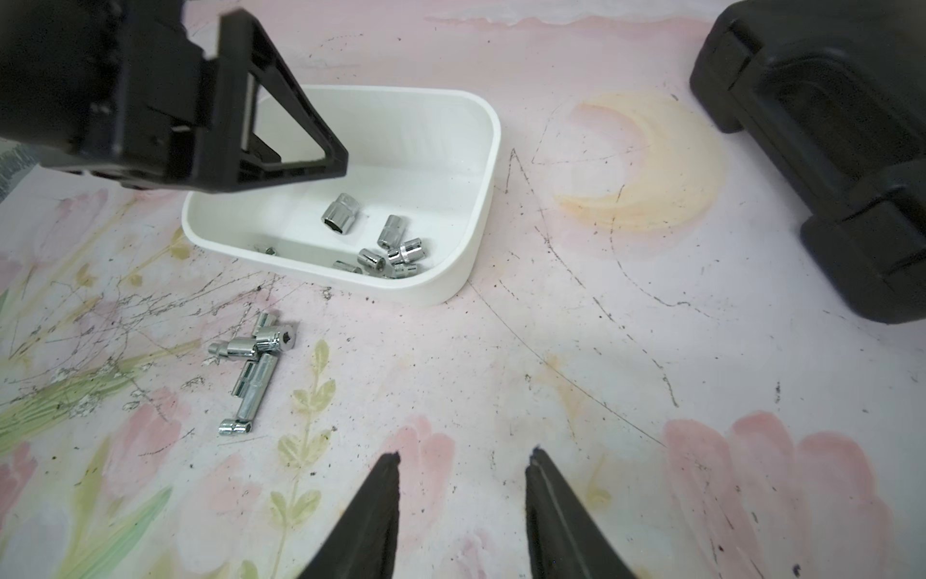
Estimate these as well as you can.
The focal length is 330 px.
Work out how far the gripper fingertips are from the white storage box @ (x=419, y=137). A rough figure will do. Reply in plain English.
Measured at the fingertips, my distance to the white storage box is 28 cm.
Find the gripper-frame vertical offset from the pointing axis to the black case @ (x=808, y=73). A rough figure will do. Reply in plain English.
Relative to where the jaws point in the wrist view, the black case @ (x=808, y=73) is 11 cm up.
tcp to the black case @ (x=808, y=73) along the approach axis, how far
A rough figure will do. Reply in plain English.
The fingertips would draw level with the black case @ (x=808, y=73) after a forward move of 20 cm.
How far do I shift left or right to line up with the black case @ (x=808, y=73)? A rough figure will do. Reply in plain English.
The off-center distance of the black case @ (x=808, y=73) from the gripper centerline is 24 cm right.
